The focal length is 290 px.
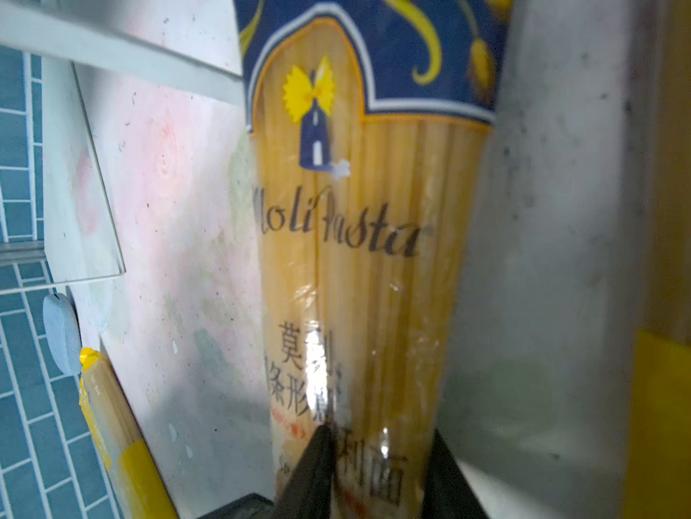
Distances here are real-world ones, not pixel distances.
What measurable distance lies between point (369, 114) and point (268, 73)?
3.1 centimetres

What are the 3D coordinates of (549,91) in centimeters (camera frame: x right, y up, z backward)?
(4.6, 3.5, -6.3)

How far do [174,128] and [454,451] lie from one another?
217 mm

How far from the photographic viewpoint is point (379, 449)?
65 mm

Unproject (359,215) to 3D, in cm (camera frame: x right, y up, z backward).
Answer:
(0.3, 0.8, -6.2)

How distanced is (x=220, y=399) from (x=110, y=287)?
25.1cm

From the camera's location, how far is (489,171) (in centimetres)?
7.3

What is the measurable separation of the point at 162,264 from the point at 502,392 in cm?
24.9

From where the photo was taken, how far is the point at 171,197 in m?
0.21

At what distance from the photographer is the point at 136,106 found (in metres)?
0.23

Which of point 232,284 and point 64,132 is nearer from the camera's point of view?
point 232,284

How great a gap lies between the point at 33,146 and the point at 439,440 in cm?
74.1

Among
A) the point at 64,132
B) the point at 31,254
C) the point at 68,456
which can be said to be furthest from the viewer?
the point at 31,254

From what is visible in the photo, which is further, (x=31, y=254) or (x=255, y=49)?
(x=31, y=254)

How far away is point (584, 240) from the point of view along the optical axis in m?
0.06

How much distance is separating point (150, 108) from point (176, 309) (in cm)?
13.2

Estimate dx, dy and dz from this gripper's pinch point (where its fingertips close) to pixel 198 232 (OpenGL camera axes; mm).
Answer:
(-97, 69, -98)

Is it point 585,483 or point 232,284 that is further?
point 232,284

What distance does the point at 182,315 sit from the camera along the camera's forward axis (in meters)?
0.23

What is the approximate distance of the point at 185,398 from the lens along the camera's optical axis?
0.26 metres

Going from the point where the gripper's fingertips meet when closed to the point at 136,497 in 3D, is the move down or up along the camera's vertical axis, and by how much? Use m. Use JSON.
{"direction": "down", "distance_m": 0.198}

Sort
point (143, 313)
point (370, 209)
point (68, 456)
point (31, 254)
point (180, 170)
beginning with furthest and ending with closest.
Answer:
point (31, 254) → point (68, 456) → point (143, 313) → point (180, 170) → point (370, 209)

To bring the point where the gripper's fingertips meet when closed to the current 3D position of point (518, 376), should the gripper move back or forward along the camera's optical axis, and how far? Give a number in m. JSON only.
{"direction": "back", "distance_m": 0.018}

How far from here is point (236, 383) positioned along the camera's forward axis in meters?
0.19

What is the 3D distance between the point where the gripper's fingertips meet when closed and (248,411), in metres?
0.12

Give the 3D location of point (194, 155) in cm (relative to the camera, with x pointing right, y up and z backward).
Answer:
(-8.6, 5.6, -18.0)

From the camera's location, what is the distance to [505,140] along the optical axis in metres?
0.07
